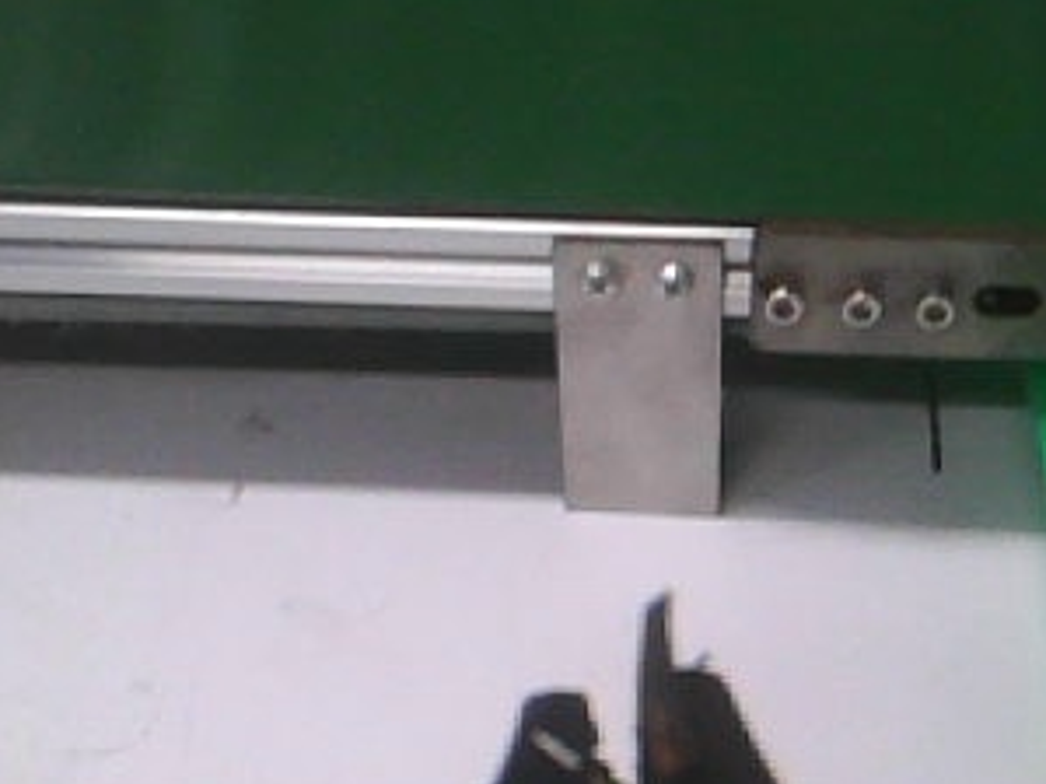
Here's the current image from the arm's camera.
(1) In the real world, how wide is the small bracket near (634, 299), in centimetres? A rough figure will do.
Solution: 3 cm
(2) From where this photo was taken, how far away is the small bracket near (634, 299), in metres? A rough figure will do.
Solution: 0.34 m
